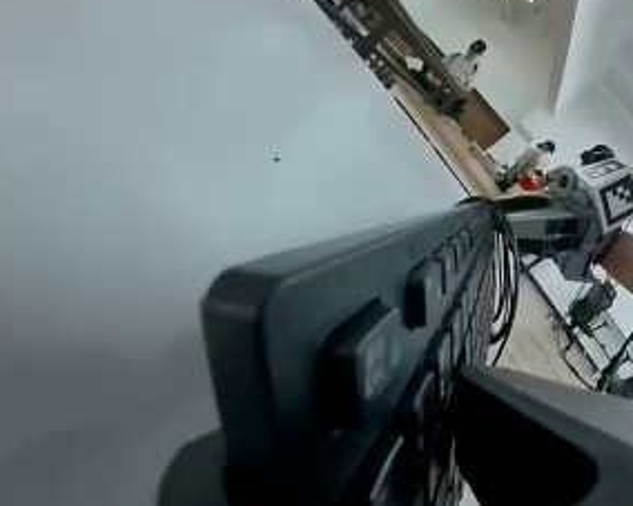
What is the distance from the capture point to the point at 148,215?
0.450ft

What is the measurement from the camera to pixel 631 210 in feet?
0.877

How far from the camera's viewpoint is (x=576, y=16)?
5.339 feet

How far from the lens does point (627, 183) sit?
262 millimetres

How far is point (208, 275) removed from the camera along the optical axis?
0.468 feet
